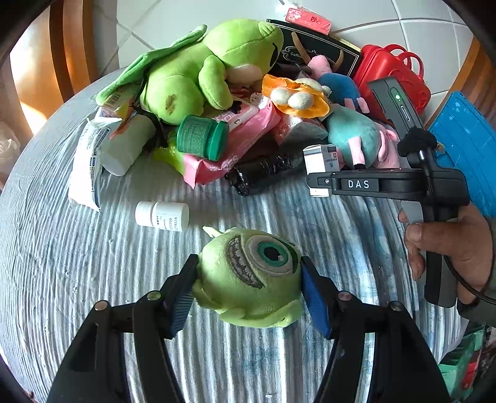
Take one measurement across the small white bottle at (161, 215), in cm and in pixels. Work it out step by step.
Actual span ≈ 2.5 cm
Endpoints: (161, 229), (163, 201)
Span in pixels = √((163 − 161)² + (229 − 201)²) = 28 px
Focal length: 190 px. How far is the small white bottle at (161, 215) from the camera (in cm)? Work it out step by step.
Depth = focal length × actual span ÷ span in pixels = 190 × 2.5 ÷ 28 = 17.0 cm
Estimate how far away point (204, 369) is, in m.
0.120
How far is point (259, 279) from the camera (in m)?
0.092
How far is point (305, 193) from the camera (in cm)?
23.8
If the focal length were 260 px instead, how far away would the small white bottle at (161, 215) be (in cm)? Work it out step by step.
Depth = focal length × actual span ÷ span in pixels = 260 × 2.5 ÷ 28 = 23.2 cm
